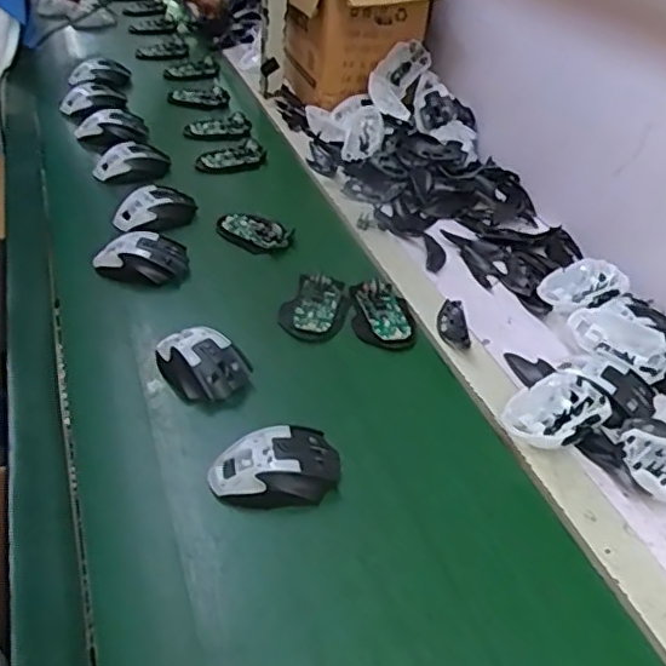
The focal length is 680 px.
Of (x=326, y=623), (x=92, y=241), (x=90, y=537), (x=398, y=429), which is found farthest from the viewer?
(x=92, y=241)

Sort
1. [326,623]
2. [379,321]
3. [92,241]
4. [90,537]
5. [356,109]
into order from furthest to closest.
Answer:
1. [356,109]
2. [92,241]
3. [379,321]
4. [90,537]
5. [326,623]

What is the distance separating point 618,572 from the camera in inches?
22.51

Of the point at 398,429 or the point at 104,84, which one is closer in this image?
the point at 398,429

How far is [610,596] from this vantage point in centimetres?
55.7

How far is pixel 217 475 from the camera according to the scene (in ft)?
1.996

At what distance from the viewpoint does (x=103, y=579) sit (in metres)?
0.541

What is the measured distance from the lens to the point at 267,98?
134.3 centimetres

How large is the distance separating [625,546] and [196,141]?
91.1 centimetres

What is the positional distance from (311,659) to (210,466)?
0.202m

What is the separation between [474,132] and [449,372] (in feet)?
1.854

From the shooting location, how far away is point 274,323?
788 mm

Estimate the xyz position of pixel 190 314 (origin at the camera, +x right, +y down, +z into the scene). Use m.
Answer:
(-0.166, -0.022, 0.787)

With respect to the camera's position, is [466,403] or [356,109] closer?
[466,403]

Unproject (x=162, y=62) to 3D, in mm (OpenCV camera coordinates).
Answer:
(-362, -574, 1449)

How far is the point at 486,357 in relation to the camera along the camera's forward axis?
0.783 m

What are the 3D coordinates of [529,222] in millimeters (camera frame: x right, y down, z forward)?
(293, -165, 1028)

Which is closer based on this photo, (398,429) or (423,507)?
(423,507)

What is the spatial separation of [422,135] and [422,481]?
0.692 meters

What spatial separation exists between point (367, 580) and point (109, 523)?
0.749 ft

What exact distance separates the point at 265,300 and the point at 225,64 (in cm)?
84.9

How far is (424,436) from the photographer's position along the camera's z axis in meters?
0.680

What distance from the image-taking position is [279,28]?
1267mm
